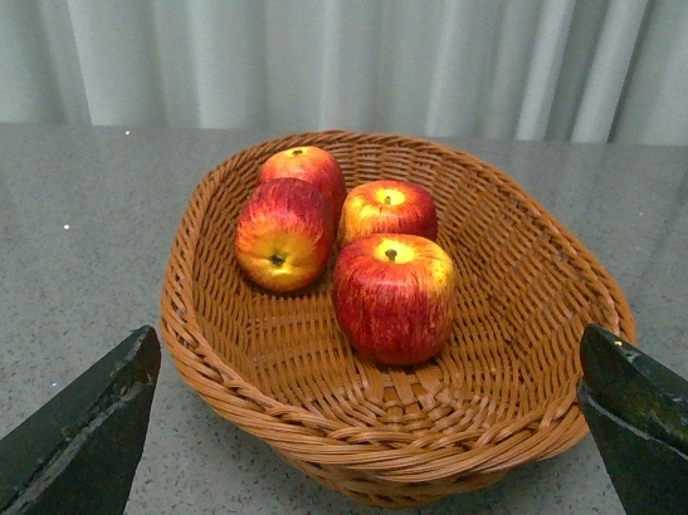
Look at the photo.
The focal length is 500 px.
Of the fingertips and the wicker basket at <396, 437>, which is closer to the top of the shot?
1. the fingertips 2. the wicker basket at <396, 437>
1. the fingertips
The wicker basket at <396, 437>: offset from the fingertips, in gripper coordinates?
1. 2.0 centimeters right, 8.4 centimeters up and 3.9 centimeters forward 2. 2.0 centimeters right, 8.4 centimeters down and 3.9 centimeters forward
2. 2.0 centimeters right, 8.4 centimeters down and 3.9 centimeters forward
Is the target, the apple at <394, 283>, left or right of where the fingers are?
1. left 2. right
2. right
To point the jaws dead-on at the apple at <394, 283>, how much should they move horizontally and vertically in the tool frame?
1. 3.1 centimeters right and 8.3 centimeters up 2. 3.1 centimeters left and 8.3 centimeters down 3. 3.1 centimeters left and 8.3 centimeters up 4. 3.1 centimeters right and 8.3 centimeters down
4. 3.1 centimeters right and 8.3 centimeters down
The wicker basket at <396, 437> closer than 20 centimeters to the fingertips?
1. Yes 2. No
1. Yes
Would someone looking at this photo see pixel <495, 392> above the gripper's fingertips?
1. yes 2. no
2. no
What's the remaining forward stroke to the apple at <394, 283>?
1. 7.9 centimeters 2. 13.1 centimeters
2. 13.1 centimeters
